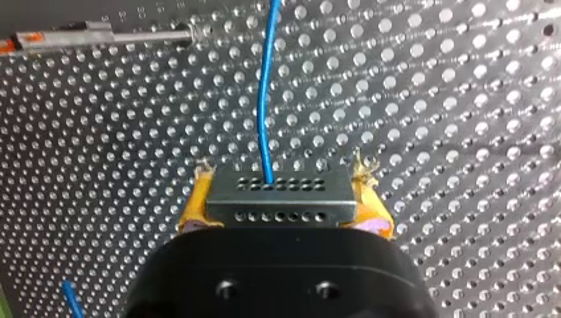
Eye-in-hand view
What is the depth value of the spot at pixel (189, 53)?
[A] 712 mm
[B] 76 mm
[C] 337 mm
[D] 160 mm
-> [C]
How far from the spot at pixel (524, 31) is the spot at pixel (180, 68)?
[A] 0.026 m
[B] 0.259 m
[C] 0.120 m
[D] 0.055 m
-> [B]
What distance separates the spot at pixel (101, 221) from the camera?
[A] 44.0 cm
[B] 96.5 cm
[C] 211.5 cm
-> [A]
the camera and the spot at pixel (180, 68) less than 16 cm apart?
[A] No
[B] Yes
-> [A]
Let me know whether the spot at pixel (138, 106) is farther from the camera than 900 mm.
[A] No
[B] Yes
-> [A]
